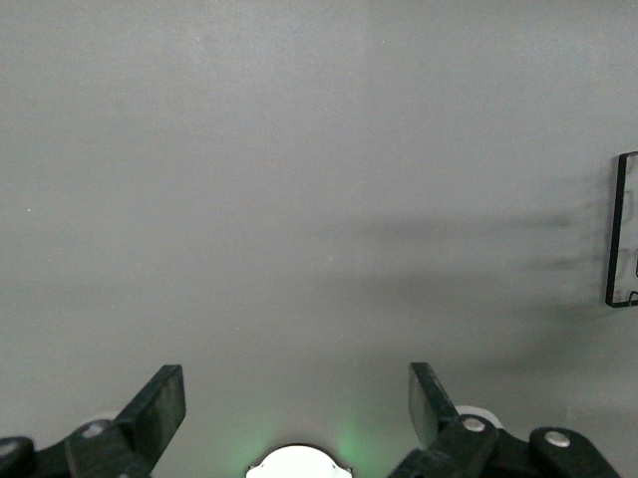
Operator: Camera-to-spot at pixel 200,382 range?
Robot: 631mm
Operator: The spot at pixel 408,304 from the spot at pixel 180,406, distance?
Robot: 472mm
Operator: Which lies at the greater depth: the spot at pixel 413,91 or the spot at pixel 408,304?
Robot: The spot at pixel 408,304
